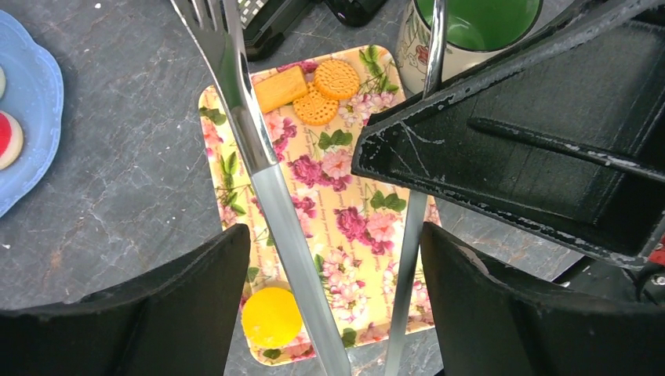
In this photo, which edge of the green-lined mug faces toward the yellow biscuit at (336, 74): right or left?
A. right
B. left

B. left

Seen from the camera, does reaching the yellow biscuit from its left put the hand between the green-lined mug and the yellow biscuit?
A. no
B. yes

A. no

